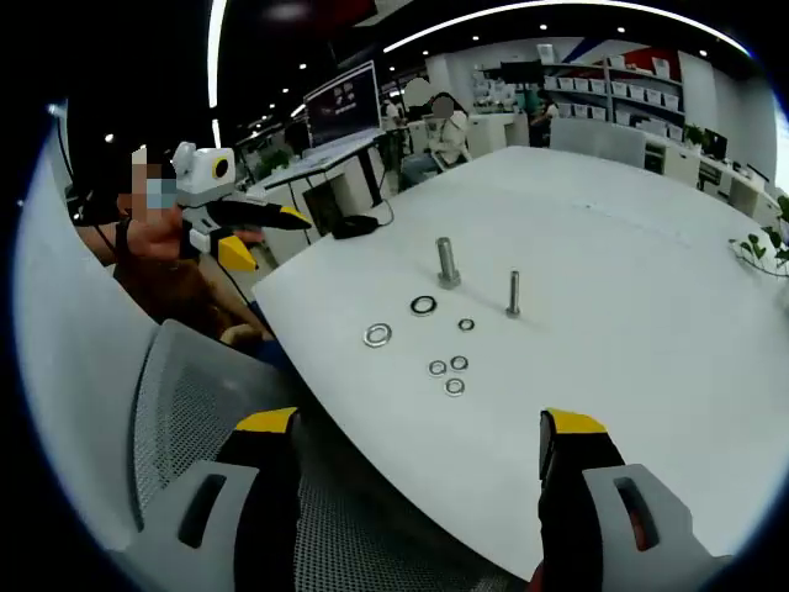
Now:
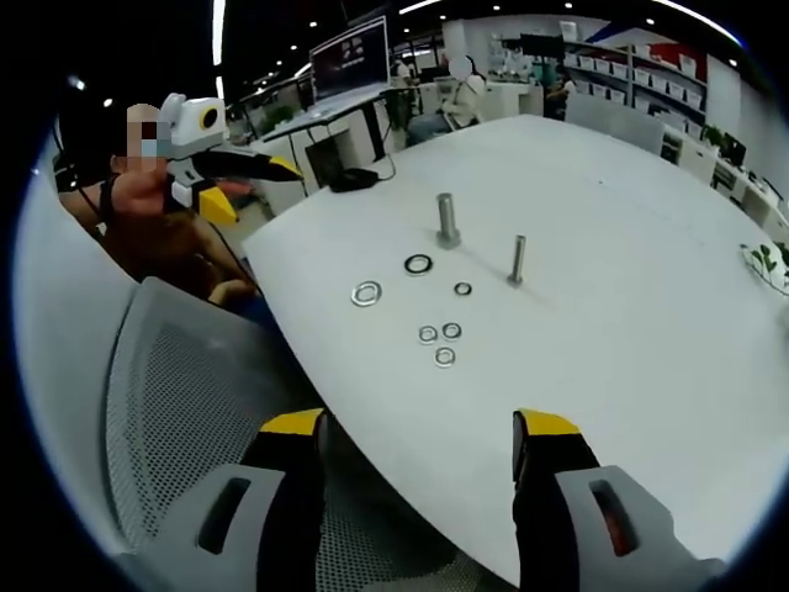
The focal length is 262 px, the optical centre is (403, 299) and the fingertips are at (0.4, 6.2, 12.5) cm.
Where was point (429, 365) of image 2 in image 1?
[440, 396]
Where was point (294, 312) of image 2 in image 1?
[309, 353]
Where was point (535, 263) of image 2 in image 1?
[532, 293]
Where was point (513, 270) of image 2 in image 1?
[510, 303]
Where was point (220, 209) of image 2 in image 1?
[238, 255]
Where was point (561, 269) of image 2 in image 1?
[556, 296]
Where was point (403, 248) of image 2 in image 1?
[408, 291]
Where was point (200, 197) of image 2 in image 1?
[219, 245]
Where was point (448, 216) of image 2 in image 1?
[447, 258]
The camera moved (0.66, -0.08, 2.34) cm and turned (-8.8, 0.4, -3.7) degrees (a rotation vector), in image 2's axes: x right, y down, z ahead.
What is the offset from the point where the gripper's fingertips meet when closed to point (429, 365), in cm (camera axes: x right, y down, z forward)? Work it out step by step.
Same point in image 1: (440, 396)
Lens distortion: too large to triangulate
Depth ≈ 22.3 cm
Right of the camera ≈ 2.2 cm
Down from the camera ≈ 5.8 cm
Offset = (right, down, depth) − fingertips = (2.2, 5.8, 22.3) − (0.4, 6.2, 12.5) = (1.8, -0.4, 9.8) cm
Between the fingers? no
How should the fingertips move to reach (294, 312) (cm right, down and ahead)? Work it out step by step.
Same point in image 1: (309, 353)
Lens distortion: small
Without the rotation = (309, 353) rotated by (8.8, -0.4, 3.7) degrees = (307, 306)
Shift in x = 307 − 294 = 13 px
Pixels from centre = 307 − 403 = -96 px
Depth = (focal length × move right − pixels from centre × move ahead) ÷ shift = (262 × 0.66 − (-96) × 2.34) ÷ 13 = (172.92 − (-224.64)) ÷ 13 = 397.56 ÷ 13 = 30.6 cm
Right of the camera ≈ -13.7 cm
Down from the camera ≈ 1.6 cm
Offset = (right, down, depth) − fingertips = (-13.7, 1.6, 30.6) − (0.4, 6.2, 12.5) = (-14.1, -4.6, 18.1) cm
Between the fingers? no
